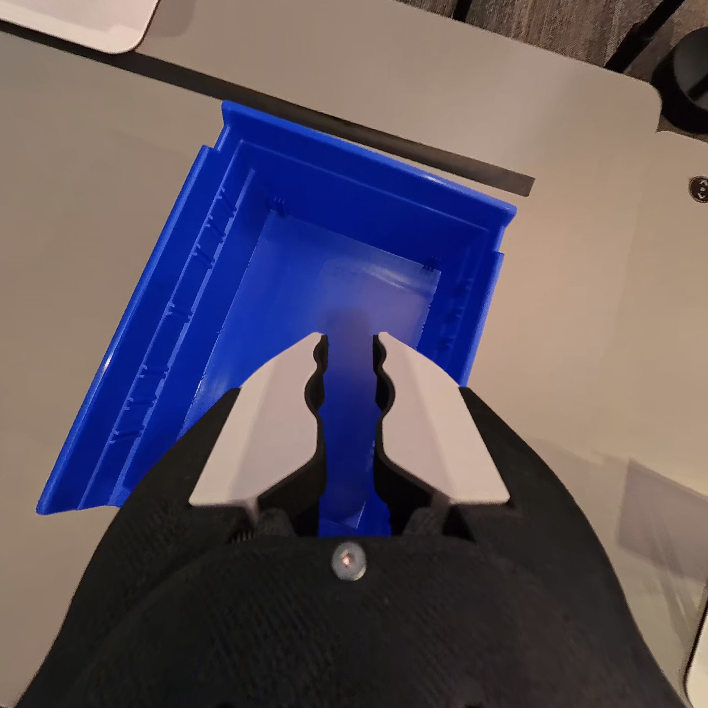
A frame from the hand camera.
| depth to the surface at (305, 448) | 7.5 cm. |
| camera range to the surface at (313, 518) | 26.6 cm. |
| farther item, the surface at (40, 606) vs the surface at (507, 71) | The surface at (507, 71). |
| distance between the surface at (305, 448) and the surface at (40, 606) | 36.6 cm. |
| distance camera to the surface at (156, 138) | 30.0 cm. |
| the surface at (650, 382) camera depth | 32.7 cm. |
